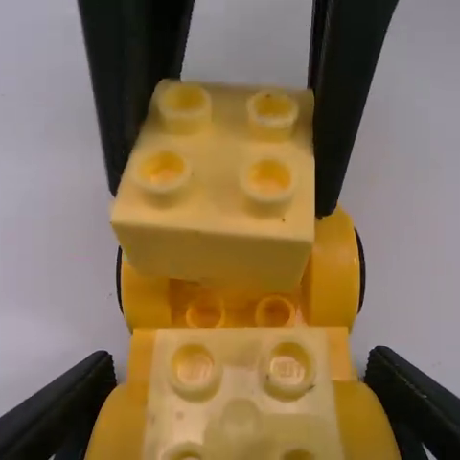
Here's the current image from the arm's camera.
**Question:** What is the distance that the fingertips are from the wheels?
**Answer:** around 3.7 centimetres

**Question:** Need the vertical delta between the gripper's pointing axis and the loose block in gripper coordinates.
**Answer:** up by 4.9 centimetres

**Question:** How far left or right of the fingertips is the loose block?
**Answer:** left by 0.4 centimetres

